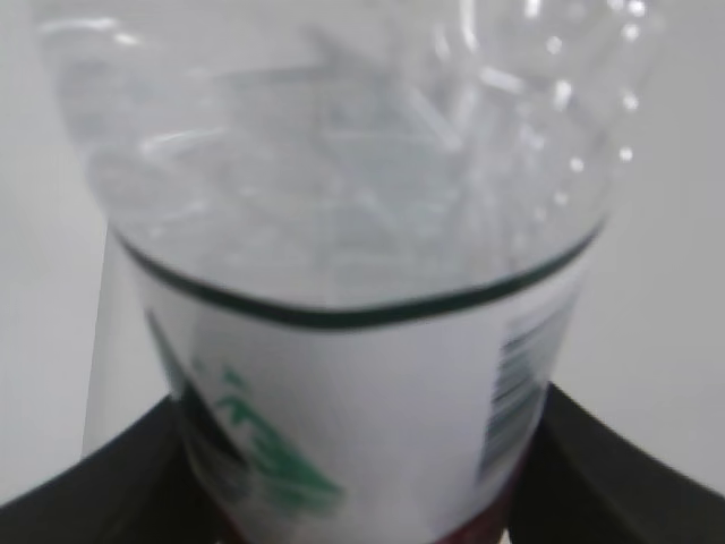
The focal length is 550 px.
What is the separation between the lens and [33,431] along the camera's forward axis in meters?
0.364

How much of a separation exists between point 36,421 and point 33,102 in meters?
0.234

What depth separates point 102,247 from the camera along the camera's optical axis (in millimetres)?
492

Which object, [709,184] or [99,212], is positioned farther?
[99,212]

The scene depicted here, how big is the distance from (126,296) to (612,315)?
1.230 feet

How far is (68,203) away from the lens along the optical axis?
45.2 centimetres

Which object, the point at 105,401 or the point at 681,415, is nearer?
the point at 681,415

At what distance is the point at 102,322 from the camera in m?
0.461

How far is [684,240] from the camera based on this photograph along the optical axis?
36.5 cm

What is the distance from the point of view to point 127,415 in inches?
16.70

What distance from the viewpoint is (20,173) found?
15.57 inches

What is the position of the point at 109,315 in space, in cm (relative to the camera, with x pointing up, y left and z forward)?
(-5.3, 21.1, 46.2)

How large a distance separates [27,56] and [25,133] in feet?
0.213

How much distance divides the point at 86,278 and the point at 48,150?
0.105 metres

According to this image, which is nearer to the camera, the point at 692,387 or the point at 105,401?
the point at 692,387

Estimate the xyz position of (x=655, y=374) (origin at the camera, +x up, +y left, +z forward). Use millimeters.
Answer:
(-77, -183, 353)

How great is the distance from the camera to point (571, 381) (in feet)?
1.197

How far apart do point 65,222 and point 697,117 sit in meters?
0.471

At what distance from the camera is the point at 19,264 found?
14.87 inches

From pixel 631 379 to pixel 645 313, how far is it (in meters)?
0.043

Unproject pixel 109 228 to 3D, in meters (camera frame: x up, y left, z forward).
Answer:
(0.021, 0.229, 0.502)
